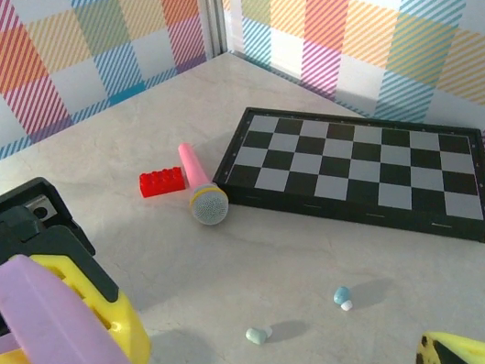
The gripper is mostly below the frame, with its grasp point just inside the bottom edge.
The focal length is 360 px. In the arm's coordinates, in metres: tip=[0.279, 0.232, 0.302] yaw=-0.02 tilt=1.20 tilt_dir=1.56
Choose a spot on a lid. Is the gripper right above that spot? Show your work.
Lid: pixel (69, 353)
Spot straight below the gripper: below the picture
Offset right in the picture ≈ -0.037 m
Offset up in the picture ≈ -0.009 m (measured parallel to the ground, though from here the point appears above the landing spot)
Picture right, in the arm's axes = (cos(yaw), sin(yaw)) = (cos(-0.02), sin(-0.02)) = (1.000, -0.020)
Picture up, in the arm's axes = (-sin(yaw), cos(yaw)) = (0.020, 1.000)
Move = offset right * picture right + offset up * picture up = -0.037 * (1.000, -0.020) + (-0.009) * (0.020, 1.000) = (-0.037, -0.008) m
Goal = tip + move = (0.279, 0.232) + (-0.037, -0.008) = (0.242, 0.224) m
Length of the move = sqrt((-0.037)^2 + (-0.008)^2) = 0.038 m
Lined up (within 0.02 m)? 0.038 >= 0.02, so no
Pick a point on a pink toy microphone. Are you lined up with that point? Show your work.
Pink toy microphone: pixel (200, 193)
Spot straight below the gripper: below the picture
Offset right in the picture ≈ -0.073 m
Offset up in the picture ≈ 0.301 m
Picture right, in the arm's axes = (cos(yaw), sin(yaw)) = (cos(-0.02), sin(-0.02)) = (1.000, -0.020)
Picture up, in the arm's axes = (-sin(yaw), cos(yaw)) = (0.020, 1.000)
Move = offset right * picture right + offset up * picture up = -0.073 * (1.000, -0.020) + 0.301 * (0.020, 1.000) = (-0.067, 0.302) m
Goal = tip + move = (0.279, 0.232) + (-0.067, 0.302) = (0.212, 0.534) m
Length of the move = sqrt((-0.067)^2 + 0.302^2) = 0.309 m
Lined up (within 0.02 m)? 0.309 >= 0.02, so no
